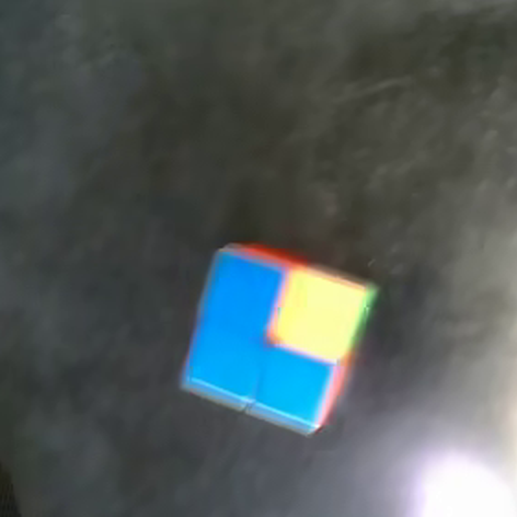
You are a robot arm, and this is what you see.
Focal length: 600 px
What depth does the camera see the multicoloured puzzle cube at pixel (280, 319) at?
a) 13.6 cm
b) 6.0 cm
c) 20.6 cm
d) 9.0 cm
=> c
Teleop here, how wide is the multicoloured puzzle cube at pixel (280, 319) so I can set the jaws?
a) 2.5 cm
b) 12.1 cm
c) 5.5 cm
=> c
